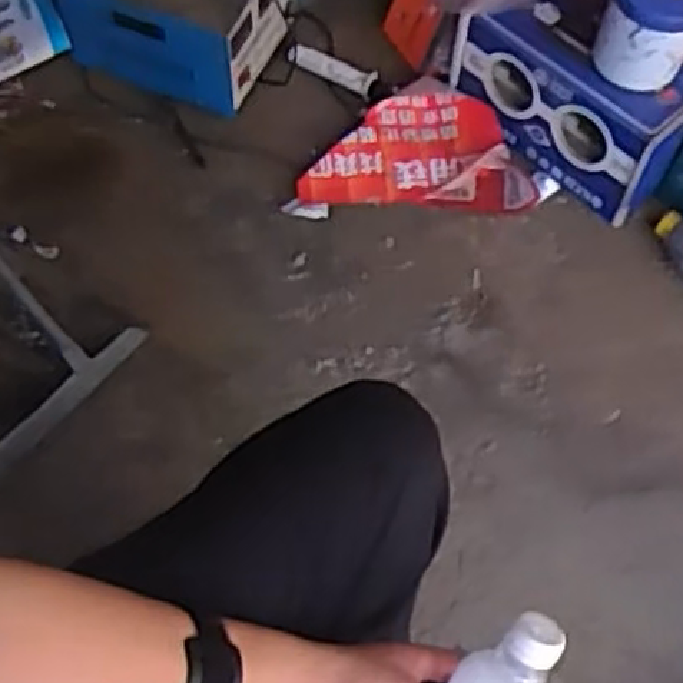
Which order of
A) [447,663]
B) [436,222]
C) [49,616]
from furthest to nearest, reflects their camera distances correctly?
[436,222] → [447,663] → [49,616]

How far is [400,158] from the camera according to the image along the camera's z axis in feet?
4.955

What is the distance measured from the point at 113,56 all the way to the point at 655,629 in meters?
1.053

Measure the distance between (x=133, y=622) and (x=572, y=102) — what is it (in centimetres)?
105.5

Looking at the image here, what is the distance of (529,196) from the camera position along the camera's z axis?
1491mm

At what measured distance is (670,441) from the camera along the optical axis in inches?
52.72

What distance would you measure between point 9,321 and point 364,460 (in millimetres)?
785

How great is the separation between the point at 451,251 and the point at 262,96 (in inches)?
15.65

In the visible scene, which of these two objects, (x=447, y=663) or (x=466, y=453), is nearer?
(x=447, y=663)

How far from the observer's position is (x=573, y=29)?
141.8cm

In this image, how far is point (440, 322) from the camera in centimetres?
138.5

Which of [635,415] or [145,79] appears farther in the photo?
[145,79]

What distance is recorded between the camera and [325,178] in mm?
1484

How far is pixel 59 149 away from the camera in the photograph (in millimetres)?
1459

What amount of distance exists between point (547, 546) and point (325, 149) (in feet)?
2.109

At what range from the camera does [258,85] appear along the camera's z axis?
157.3 cm

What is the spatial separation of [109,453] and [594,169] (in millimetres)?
748

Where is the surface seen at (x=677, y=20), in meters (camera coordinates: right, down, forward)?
(0.403, -0.385, 1.256)

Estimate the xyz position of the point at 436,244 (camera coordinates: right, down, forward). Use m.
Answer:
(0.130, -0.135, 1.441)

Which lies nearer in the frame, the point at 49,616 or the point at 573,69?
the point at 49,616

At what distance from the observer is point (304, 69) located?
1.581 metres

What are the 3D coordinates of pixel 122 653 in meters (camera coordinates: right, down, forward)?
(-0.113, 0.160, 0.528)

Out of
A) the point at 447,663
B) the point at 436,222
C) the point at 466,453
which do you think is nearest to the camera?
the point at 447,663
